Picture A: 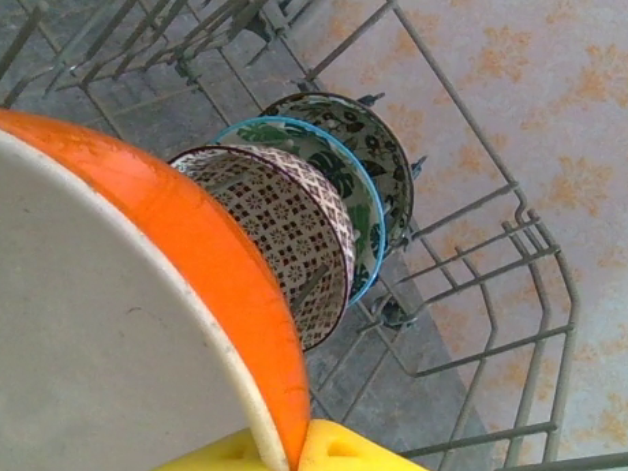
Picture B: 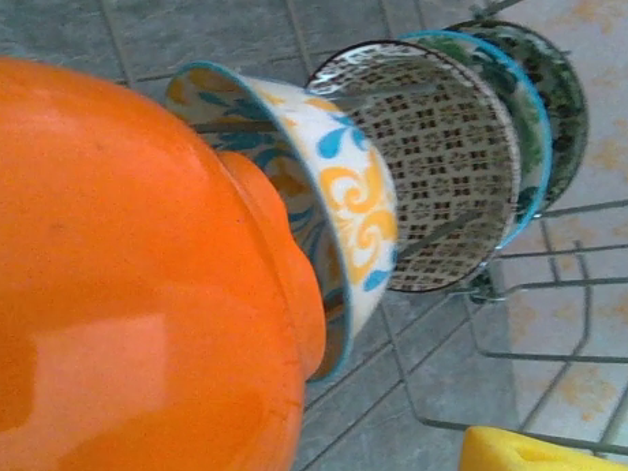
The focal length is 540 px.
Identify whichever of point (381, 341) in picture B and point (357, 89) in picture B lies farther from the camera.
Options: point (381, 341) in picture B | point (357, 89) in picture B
point (381, 341) in picture B
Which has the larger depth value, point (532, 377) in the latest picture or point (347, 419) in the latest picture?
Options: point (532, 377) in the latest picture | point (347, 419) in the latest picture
point (532, 377) in the latest picture
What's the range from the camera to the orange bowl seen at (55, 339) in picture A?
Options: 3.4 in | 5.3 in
5.3 in
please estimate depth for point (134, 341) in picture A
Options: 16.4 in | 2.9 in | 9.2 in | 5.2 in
5.2 in
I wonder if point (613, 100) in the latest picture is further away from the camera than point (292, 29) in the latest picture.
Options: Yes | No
Yes
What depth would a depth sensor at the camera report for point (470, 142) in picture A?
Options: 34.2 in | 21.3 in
21.3 in
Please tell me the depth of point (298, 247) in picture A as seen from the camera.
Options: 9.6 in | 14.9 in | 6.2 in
9.6 in
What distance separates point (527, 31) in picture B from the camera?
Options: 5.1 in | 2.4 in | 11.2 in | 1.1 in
11.2 in
